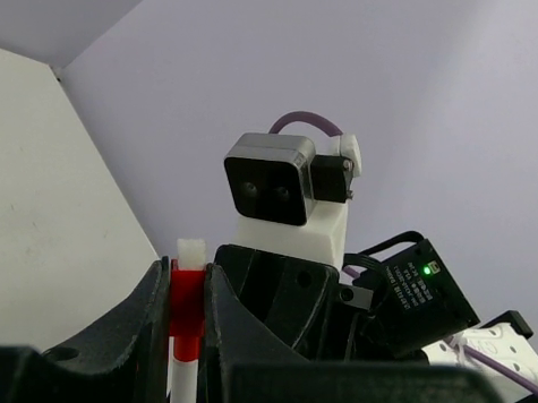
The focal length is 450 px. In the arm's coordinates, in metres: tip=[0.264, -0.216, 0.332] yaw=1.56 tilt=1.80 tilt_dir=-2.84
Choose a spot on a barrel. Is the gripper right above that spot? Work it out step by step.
Barrel: pixel (179, 399)
Going straight down, the gripper lands: left of the image
Offset right in the image: about 0.035 m
Offset up in the image: about -0.012 m
Image right, in the arm's axes = (cos(yaw), sin(yaw)) = (cos(1.56), sin(1.56)) = (0.011, 1.000)
Image up, in the arm's axes = (-sin(yaw), cos(yaw)) = (-1.000, 0.011)
Move = offset right * image right + offset up * image up = 0.035 * (0.011, 1.000) + (-0.012) * (-1.000, 0.011) = (0.012, 0.035) m
Goal = tip + move = (0.264, -0.216) + (0.012, 0.035) = (0.276, -0.181) m
Distance to move = sqrt(0.012^2 + 0.035^2) = 0.037 m
Lined up (within 0.02 m)? 0.037 >= 0.02, so no
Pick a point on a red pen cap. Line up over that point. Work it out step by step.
Red pen cap: pixel (186, 303)
Going straight down, the gripper lands: left of the image
Offset right in the image: about 0.002 m
Offset up in the image: about -0.011 m
Image right, in the arm's axes = (cos(yaw), sin(yaw)) = (cos(1.56), sin(1.56)) = (0.011, 1.000)
Image up, in the arm's axes = (-sin(yaw), cos(yaw)) = (-1.000, 0.011)
Move = offset right * image right + offset up * image up = 0.002 * (0.011, 1.000) + (-0.011) * (-1.000, 0.011) = (0.011, 0.002) m
Goal = tip + move = (0.264, -0.216) + (0.011, 0.002) = (0.275, -0.214) m
Distance to move = sqrt(0.011^2 + 0.002^2) = 0.011 m
Lined up before the move (within 0.02 m)? 0.011 < 0.02, so yes
